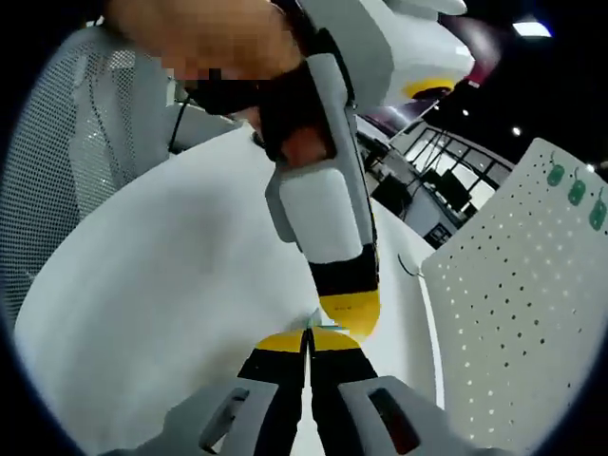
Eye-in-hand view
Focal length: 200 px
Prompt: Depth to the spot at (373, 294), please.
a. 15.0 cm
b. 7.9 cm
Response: b

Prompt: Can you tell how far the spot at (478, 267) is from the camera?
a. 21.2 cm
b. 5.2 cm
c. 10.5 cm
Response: a

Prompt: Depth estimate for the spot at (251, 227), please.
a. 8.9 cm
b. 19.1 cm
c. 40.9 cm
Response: b

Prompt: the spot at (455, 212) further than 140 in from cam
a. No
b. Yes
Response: a

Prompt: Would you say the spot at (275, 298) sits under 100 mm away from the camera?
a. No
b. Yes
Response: a

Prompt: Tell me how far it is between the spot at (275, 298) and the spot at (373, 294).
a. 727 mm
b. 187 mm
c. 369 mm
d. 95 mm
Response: d

